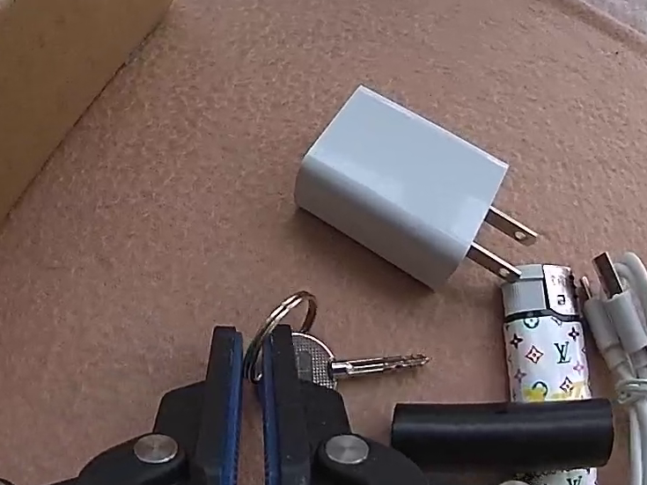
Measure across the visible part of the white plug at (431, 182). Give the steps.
Physical span ≈ 3.7 cm
Edge pixels: (385, 258), (459, 137)
Apparent span = √((459 − 385)² + (258 − 137)²) = 142 px
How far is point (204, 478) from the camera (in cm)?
7.2
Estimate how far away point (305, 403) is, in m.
0.091
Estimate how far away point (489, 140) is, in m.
0.162
